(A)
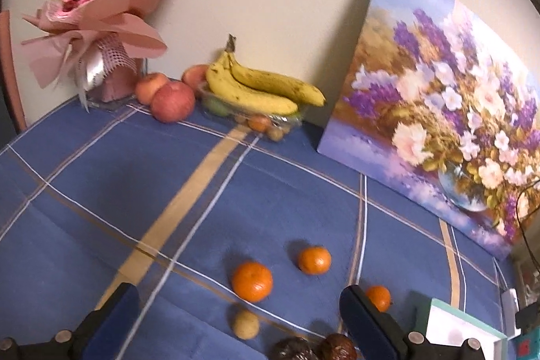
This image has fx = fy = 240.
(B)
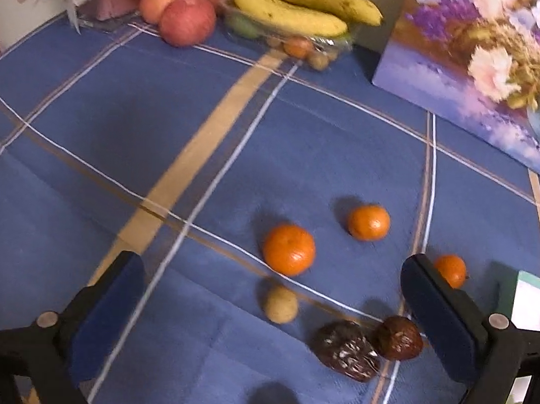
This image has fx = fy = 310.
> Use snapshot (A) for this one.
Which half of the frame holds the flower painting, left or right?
right
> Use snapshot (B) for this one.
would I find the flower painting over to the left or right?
right
